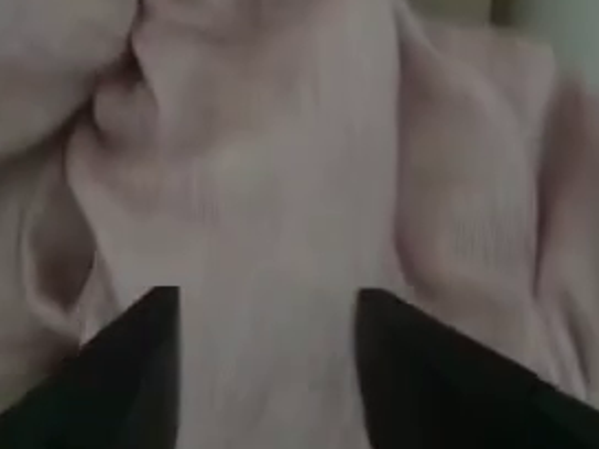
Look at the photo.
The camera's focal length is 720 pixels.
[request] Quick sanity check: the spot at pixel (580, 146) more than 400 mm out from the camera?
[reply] nope
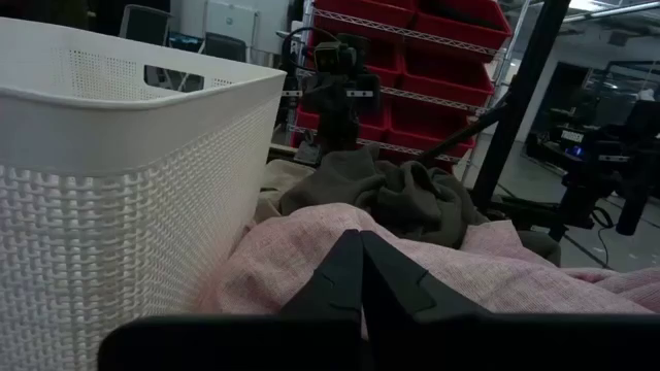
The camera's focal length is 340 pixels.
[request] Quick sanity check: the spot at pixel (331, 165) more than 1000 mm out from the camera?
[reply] nope
